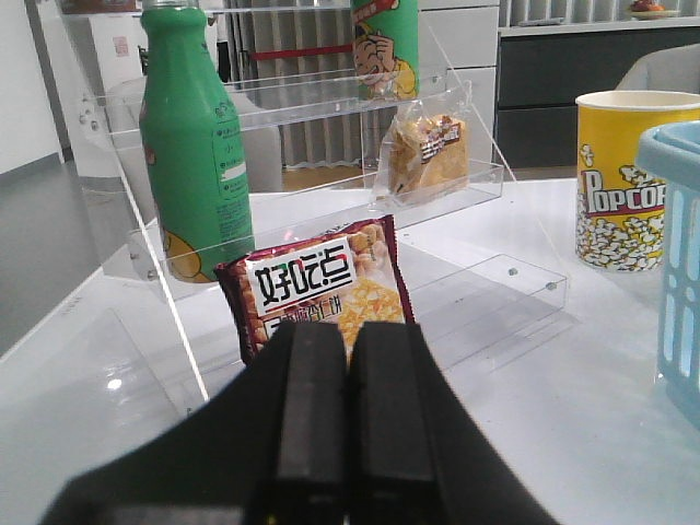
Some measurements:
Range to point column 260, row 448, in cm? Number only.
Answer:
7.3
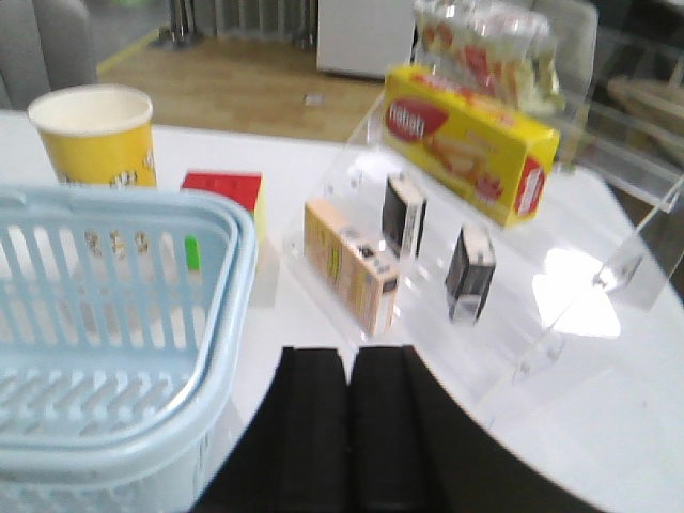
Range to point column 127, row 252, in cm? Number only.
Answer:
41.6
